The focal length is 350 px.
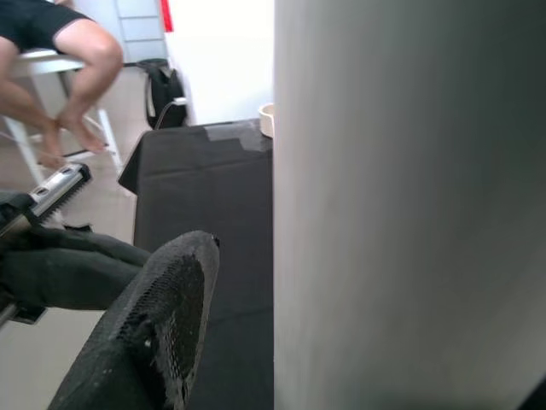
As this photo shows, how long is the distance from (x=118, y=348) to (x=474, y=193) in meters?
0.061

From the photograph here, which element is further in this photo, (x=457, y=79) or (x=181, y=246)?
(x=181, y=246)

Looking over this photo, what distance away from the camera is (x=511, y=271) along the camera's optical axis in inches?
2.02

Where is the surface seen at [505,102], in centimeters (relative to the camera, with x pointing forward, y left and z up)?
(4.1, -2.8, 1.3)

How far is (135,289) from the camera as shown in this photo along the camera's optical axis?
0.232 feet

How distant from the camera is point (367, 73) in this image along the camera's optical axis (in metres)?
0.052

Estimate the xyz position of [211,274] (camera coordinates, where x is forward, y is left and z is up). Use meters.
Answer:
(0.092, 0.016, -0.018)

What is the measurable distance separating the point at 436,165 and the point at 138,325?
5.5cm

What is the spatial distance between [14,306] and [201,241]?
0.445 feet

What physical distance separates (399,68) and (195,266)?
5.9 cm

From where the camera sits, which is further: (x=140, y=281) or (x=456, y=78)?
(x=140, y=281)

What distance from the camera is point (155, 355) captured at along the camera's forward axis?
6.1cm

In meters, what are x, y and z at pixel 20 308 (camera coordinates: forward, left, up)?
(0.167, 0.123, -0.049)

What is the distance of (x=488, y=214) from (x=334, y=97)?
29mm

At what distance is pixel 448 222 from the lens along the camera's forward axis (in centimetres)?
5.1

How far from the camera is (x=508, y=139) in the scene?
43 millimetres

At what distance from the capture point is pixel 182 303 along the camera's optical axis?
2.80 inches

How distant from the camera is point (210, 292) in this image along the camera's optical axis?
0.296 ft

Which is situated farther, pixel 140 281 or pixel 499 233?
pixel 140 281

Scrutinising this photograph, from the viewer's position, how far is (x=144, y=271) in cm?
7.7
